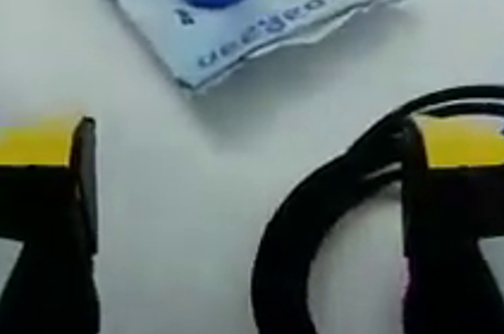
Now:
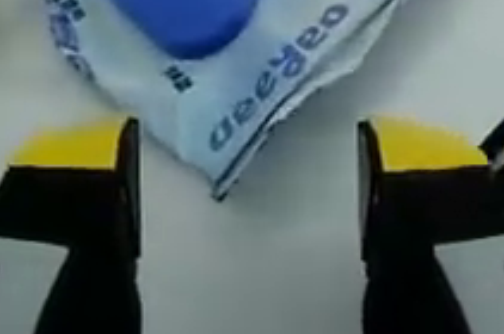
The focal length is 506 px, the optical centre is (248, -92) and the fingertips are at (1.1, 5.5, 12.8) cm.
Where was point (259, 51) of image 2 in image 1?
[251, 14]
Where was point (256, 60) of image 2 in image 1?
[247, 20]
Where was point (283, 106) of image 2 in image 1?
[258, 49]
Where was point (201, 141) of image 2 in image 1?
[191, 62]
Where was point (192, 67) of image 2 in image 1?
[197, 13]
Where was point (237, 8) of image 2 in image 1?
out of view
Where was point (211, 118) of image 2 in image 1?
[202, 48]
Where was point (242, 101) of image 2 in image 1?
[229, 42]
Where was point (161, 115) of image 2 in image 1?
[163, 39]
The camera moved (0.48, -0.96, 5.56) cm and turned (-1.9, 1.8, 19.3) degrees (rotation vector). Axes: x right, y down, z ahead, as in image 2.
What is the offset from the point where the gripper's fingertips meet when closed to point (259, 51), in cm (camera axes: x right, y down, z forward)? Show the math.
Same point in image 1: (251, 14)
Lens distortion: small
Corrected for the turn = (251, 14) rotated by (1.9, -1.8, -19.3) degrees = (267, -7)
Parallax in y = -7 - 51 = -58 px
Pixels from centre = -7 - (-92) = 85 px
Depth = (focal length * move down - pixels from centre * move ahead) / parallax = (506 * (-0.96) - 85 * 5.56) / (-58) = (-485.76 - 472.6) / (-58) = -958.36 / (-58) = 16.5 cm
Right of the camera = (x - centre x) * depth / focal length = (259 - 248) * 16.5 / 506 = 0.4 cm
Down from the camera = (y - centre y) * depth / focal length = (51 - (-92)) * 16.5 / 506 = 4.7 cm
From the fingertips = (right, down, depth) - fingertips = (0.4, 4.7, 16.5) - (1.1, 5.5, 12.8) = (-0.7, -0.8, 3.7) cm
Between the fingers? no
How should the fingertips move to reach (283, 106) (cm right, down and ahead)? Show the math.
Same point in image 1: (258, 49)
Lens distortion: too large to triangulate
Depth ≈ 13.0 cm
Right of the camera ≈ 1.0 cm
Down from the camera ≈ 5.4 cm
From the fingertips = (right, down, depth) - fingertips = (1.0, 5.4, 13.0) - (1.1, 5.5, 12.8) = (-0.1, -0.1, 0.2) cm
Between the fingers? yes
